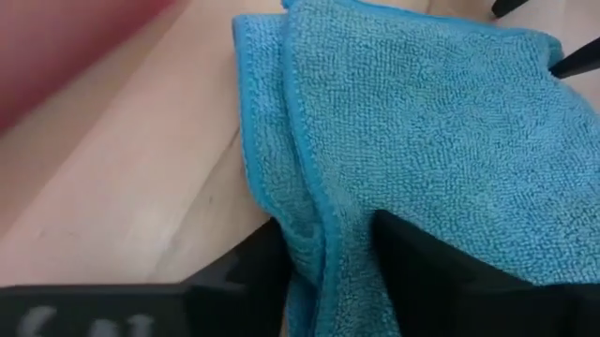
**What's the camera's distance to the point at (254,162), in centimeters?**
roughly 9.0cm

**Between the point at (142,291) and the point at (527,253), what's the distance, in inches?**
roughly 4.6in

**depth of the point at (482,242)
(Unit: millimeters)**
roughly 100mm

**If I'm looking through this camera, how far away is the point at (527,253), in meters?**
roughly 0.101m

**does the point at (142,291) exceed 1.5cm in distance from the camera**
yes

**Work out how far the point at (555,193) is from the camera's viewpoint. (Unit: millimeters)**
roughly 113mm

